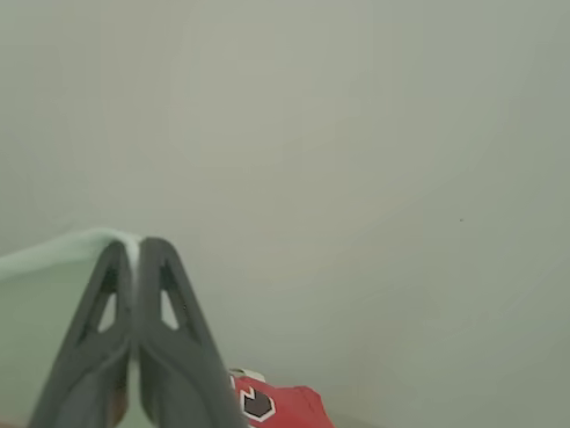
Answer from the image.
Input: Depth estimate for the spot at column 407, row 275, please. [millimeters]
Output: Approximately 745 mm.
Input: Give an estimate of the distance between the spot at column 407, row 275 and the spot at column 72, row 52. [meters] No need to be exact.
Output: Approximately 0.50 m.
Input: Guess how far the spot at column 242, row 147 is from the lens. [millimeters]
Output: Approximately 524 mm.
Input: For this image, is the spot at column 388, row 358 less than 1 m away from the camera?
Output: Yes.
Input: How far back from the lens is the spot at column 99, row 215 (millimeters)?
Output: Approximately 483 mm.
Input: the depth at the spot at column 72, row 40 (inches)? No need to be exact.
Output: Approximately 16 in.
